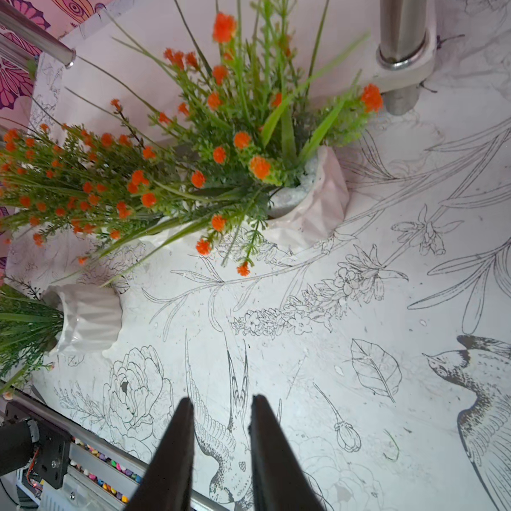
### need to line the fingers up with the rack leg at 398,44, which way, left or right? Reply in plain English.
In this image, the rack leg at 398,44 sits on the gripper's right.

### Tell me whether the rack leg at 398,44 is above or below the gripper axis in the wrist view, and how far. Reply in plain English.
In the gripper frame, the vertical correction needed to align with the rack leg at 398,44 is 11.6 cm up.

### How far does the arm still need to advance before the fingertips are even with the rack leg at 398,44? Reply in plain English.
Along the tool axis, the rack leg at 398,44 sits beyond the tool tip by 16.1 cm.

